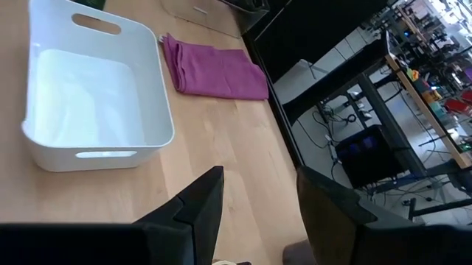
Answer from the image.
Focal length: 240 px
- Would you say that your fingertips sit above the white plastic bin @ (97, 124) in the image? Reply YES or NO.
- NO
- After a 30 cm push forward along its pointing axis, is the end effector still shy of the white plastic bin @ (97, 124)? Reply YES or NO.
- NO
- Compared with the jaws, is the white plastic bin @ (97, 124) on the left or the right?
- left
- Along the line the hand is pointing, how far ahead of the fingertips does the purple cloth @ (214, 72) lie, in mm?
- 411 mm
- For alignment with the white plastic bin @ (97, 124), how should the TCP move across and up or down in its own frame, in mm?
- left 196 mm, then down 44 mm
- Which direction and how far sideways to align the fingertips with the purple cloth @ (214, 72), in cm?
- left 5.8 cm
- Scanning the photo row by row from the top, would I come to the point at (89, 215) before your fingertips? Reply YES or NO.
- NO
